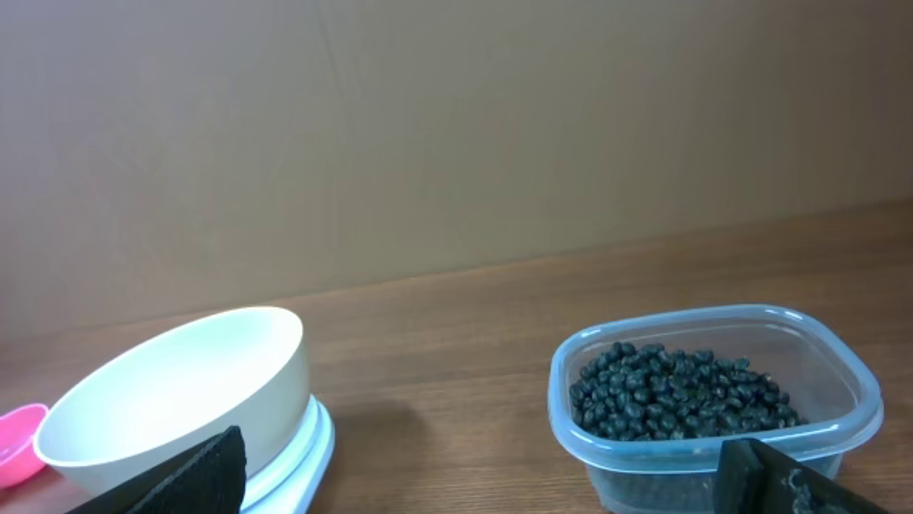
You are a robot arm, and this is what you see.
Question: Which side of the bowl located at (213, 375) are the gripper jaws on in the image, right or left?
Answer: Right.

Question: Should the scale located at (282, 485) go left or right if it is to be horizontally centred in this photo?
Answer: Right.

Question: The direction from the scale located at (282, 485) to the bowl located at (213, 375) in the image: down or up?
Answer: Up.

